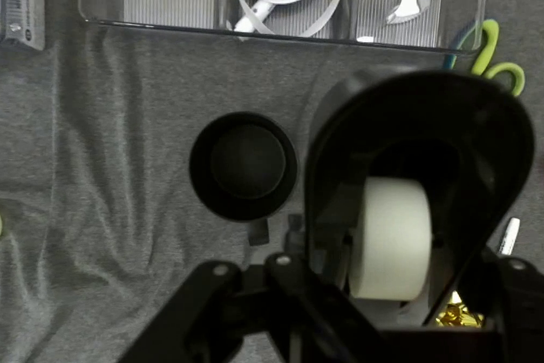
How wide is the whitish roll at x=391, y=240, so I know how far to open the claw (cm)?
2.1
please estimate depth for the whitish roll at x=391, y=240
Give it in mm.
118
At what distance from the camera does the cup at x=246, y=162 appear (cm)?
38.0
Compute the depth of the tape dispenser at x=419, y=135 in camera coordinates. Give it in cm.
10.4
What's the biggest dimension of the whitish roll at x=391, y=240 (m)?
0.039
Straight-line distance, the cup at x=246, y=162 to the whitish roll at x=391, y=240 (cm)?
27.9
